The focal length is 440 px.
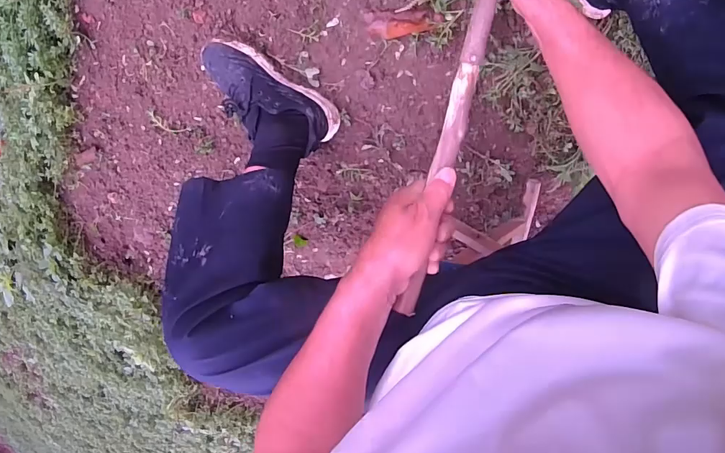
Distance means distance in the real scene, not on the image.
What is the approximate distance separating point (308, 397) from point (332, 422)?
0.105 ft

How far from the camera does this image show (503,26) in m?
0.64

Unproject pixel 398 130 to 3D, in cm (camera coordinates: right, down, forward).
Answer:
(6.3, -16.9, 76.7)

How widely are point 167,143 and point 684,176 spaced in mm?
881

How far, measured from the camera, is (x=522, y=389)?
261 mm

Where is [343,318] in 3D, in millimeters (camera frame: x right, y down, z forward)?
(-17, 81, 381)

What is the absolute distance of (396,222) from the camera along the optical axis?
398 millimetres

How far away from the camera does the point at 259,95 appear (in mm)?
659

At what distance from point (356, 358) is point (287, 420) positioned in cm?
8.6

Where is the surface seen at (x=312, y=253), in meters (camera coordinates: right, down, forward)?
(-0.110, 0.061, 0.965)

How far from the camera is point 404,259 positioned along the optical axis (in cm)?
38.9

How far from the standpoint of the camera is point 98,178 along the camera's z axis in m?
0.98

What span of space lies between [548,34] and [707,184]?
203 millimetres

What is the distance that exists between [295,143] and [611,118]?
18.68 inches

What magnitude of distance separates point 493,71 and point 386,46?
0.609 feet

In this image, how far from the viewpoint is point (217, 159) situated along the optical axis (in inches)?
33.24

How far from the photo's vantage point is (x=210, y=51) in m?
0.67

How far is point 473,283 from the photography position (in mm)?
500
